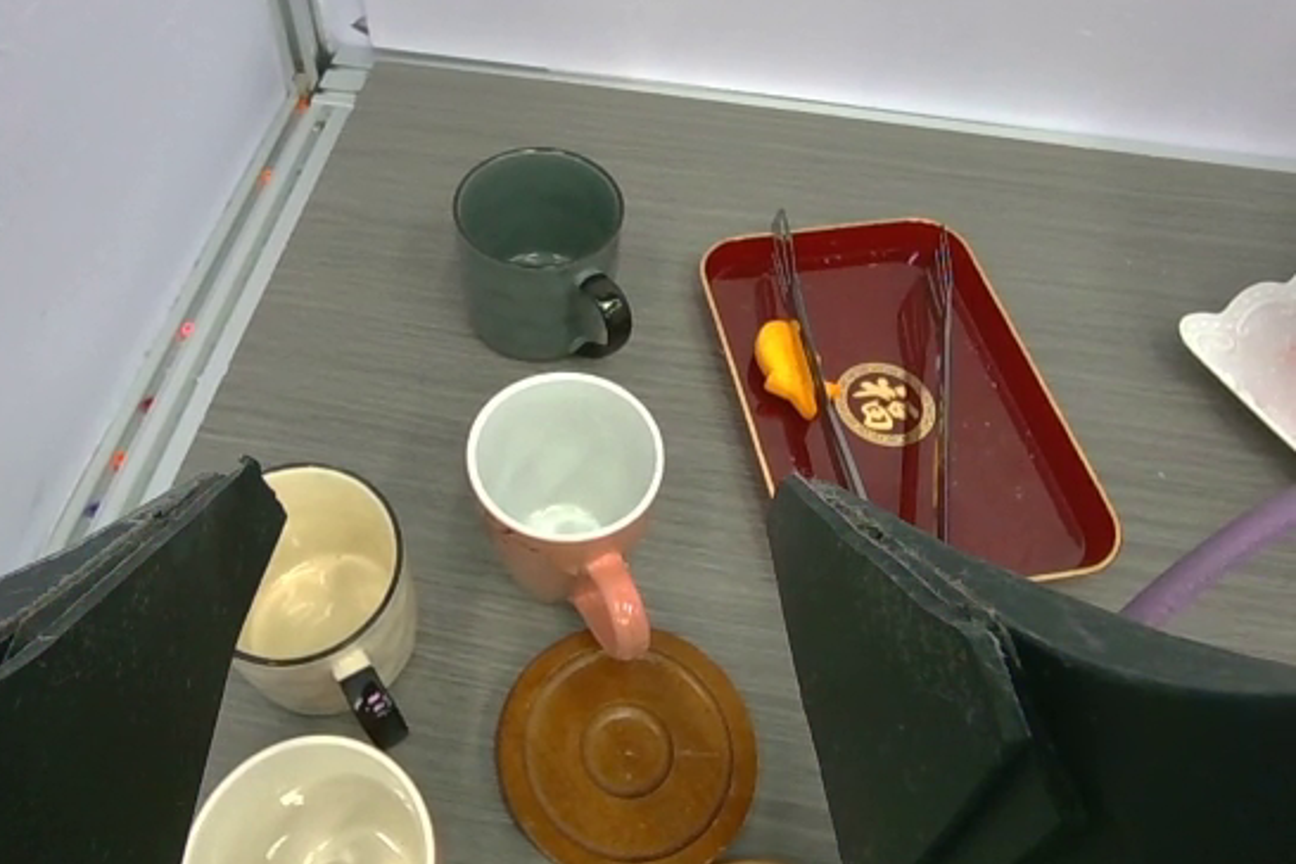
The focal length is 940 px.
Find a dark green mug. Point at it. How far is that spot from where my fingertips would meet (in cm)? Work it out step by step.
Where the fingertips would meet: pixel (517, 504), depth ≈ 14.9 cm
Dark green mug: pixel (540, 212), depth ≈ 53.5 cm
Forward = object depth − fingertip depth = 53.5 − 14.9 = 38.6 cm
Right of the fingertips ≈ 0.4 cm
Down from the fingertips ≈ -12.0 cm
Straight-line distance = √(forward² + right² + down²) = √(38.6² + 0.4² + (-12.0)²) = 40.4 cm
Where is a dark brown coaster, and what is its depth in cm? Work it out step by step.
Position in the image: (627, 758)
Edges: (497, 760), (756, 760)
Size in the image = 756 − 497 = 259 px
Real size ≈ 10.9 cm
Distance = focal length × real size / size in the image = 940 × 10.9 / 259 = 39.6 cm
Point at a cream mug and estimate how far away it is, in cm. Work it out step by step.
Position in the image: (312, 627)
Edges: (318, 712), (356, 477)
Size in the image = √((356 − 318)² + (712 − 477)²) = 238 px
Real size ≈ 10.0 cm
Distance = focal length × real size / size in the image = 940 × 10.0 / 238 = 39.5 cm
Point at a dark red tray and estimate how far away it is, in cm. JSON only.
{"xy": [1028, 509], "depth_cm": 47.8}
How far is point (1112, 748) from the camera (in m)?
0.07
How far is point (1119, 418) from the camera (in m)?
0.51
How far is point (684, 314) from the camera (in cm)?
55.6
